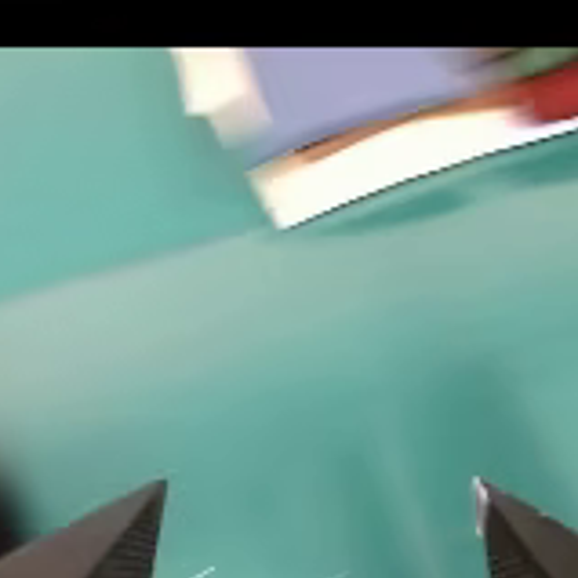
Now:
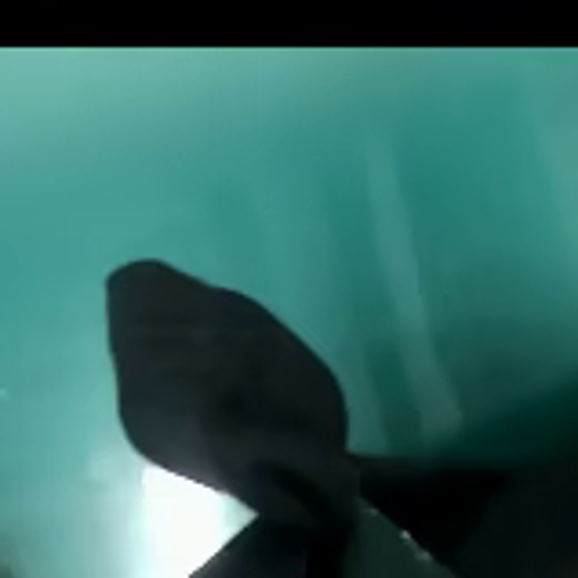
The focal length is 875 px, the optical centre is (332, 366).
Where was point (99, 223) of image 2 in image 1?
[70, 426]
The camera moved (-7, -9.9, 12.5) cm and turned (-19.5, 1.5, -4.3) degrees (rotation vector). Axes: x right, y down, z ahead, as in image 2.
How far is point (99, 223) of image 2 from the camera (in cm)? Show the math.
In image 1: (70, 426)
Lens distortion: small
With the camera's turn undone = (70, 426) rotated by (19.5, -1.5, 4.3) degrees = (41, 99)
Disparity in y = 99 - 223 = -124 px
Pixels from centre = 99 - 366 = -267 px
Depth = (focal length × move down - pixels from centre × move ahead) / disparity = (875 × (-9.9) - (-267) × 12.5) / (-124) = (-8662.5 - (-3337.5)) / (-124) = -5325 / (-124) = 42.9 cm
